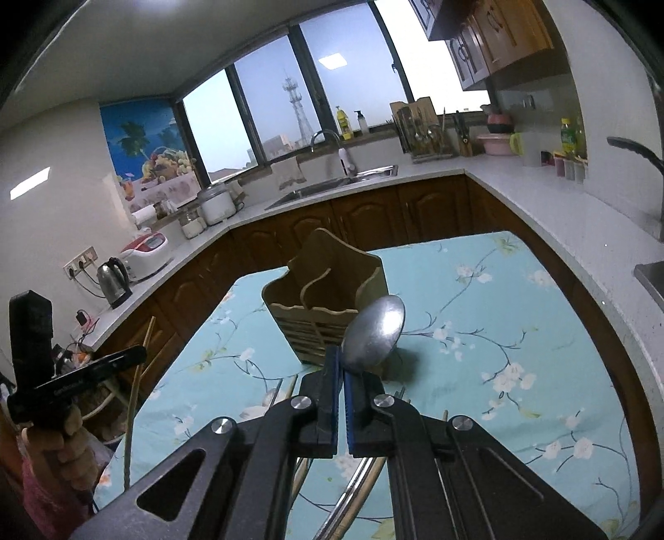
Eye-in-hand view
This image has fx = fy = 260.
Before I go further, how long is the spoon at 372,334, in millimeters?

37 mm or so.

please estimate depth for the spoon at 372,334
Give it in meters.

Looks like 0.101 m.

